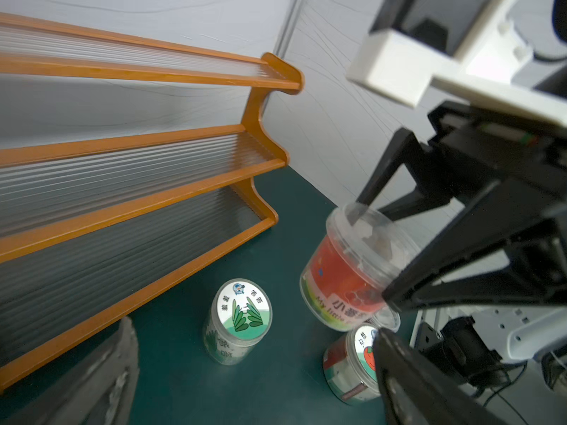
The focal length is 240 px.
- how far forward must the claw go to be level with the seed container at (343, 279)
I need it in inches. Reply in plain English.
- Along the tool axis, the seed container at (343, 279) sits beyond the tool tip by 1.9 inches.
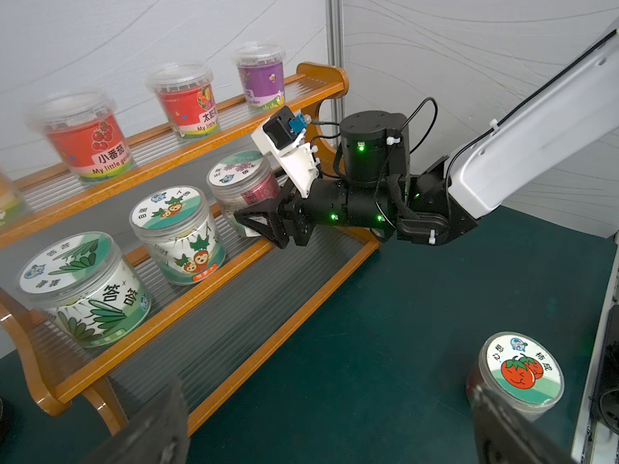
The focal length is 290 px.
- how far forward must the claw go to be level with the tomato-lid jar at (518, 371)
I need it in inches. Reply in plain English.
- Along the tool axis, the tomato-lid jar at (518, 371) sits beyond the tool tip by 6.6 inches.
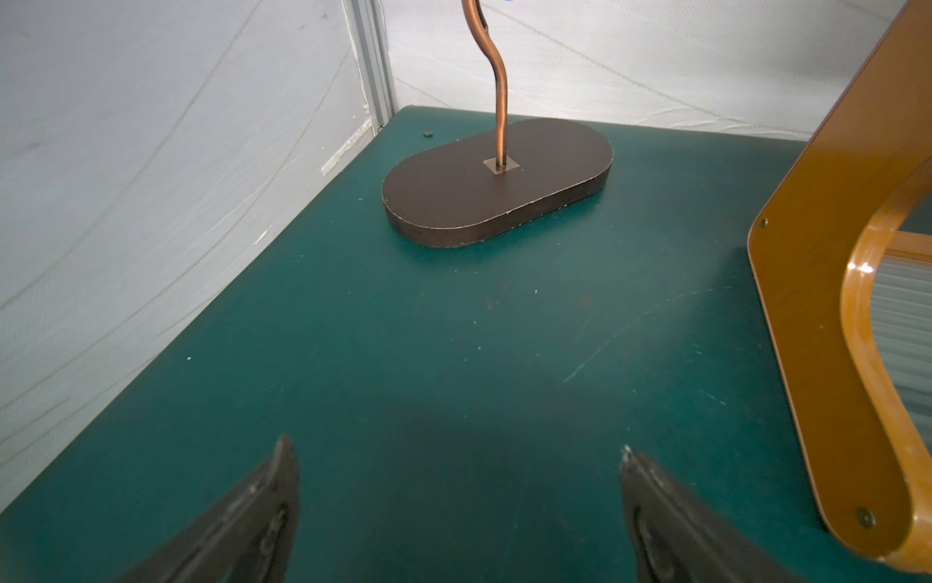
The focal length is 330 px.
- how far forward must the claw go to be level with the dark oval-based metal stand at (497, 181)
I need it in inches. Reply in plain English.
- Along the tool axis, the dark oval-based metal stand at (497, 181) sits beyond the tool tip by 8.7 inches.
